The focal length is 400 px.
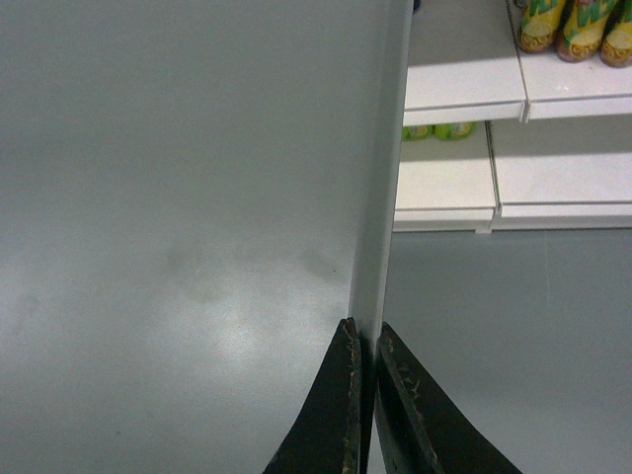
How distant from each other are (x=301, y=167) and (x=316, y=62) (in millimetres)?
39

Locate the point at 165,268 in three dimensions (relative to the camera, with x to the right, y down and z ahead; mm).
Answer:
(-48, 7, 119)

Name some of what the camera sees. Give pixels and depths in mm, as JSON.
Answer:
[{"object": "tray", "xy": [179, 197], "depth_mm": 125}]

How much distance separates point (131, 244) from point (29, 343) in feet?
0.14

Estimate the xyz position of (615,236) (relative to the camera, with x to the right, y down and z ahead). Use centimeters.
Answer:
(66.8, -1.8, 90.6)

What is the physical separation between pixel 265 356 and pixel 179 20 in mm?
129

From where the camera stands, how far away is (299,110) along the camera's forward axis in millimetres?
128

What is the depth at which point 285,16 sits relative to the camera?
138 millimetres

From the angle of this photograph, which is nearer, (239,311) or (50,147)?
(239,311)

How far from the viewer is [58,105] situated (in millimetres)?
148

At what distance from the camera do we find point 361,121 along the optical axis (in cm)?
12.3

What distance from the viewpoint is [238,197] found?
0.400 ft

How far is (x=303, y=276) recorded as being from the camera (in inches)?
4.38

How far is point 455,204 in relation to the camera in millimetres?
885

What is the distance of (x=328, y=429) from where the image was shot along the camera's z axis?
65mm

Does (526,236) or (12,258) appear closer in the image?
(12,258)

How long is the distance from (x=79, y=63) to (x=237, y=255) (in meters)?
0.11
